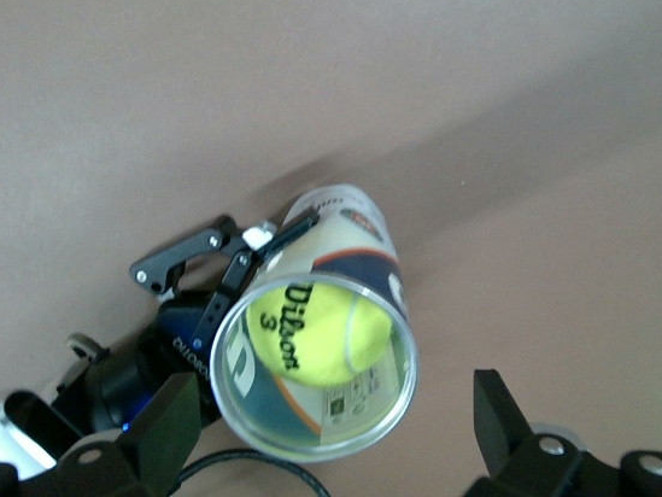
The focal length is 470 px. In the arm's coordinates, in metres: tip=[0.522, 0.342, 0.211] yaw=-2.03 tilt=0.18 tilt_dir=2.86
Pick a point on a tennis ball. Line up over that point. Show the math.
Tennis ball: at (318, 333)
Spot straight below the gripper: (338, 325)
Gap right in the picture ≈ -0.008 m
Gap up in the picture ≈ -0.004 m
Picture right, in the arm's axes = (cos(yaw), sin(yaw)) = (cos(-2.03), sin(-2.03)) = (-0.443, -0.896)
Picture up, in the arm's axes = (-sin(yaw), cos(yaw)) = (0.896, -0.443)
Move = gap right × picture right + gap up × picture up = -0.008 × (-0.443, -0.896) + (-0.004) × (0.896, -0.443) = (0.000, 0.009) m
Target = tip + move = (0.522, 0.342) + (0.000, 0.009) = (0.522, 0.351) m
Distance to move = √(0.000² + 0.009²) = 0.009 m
Lined up already (within 0.02 m)? 0.009 < 0.02, so yes
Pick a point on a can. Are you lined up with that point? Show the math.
Can: at (299, 424)
Spot straight below the gripper: (338, 325)
Gap right in the picture ≈ -0.019 m
Gap up in the picture ≈ -0.051 m
Picture right, in the arm's axes = (cos(yaw), sin(yaw)) = (cos(-2.03), sin(-2.03)) = (-0.443, -0.896)
Picture up, in the arm's axes = (-sin(yaw), cos(yaw)) = (0.896, -0.443)
Move = gap right × picture right + gap up × picture up = -0.019 × (-0.443, -0.896) + (-0.051) × (0.896, -0.443) = (-0.037, 0.040) m
Target = tip + move = (0.522, 0.342) + (-0.037, 0.040) = (0.485, 0.382) m
Distance to move = √((-0.037)² + 0.040²) = 0.054 m
Lined up (within 0.02 m)? 0.054 ≥ 0.02, so no
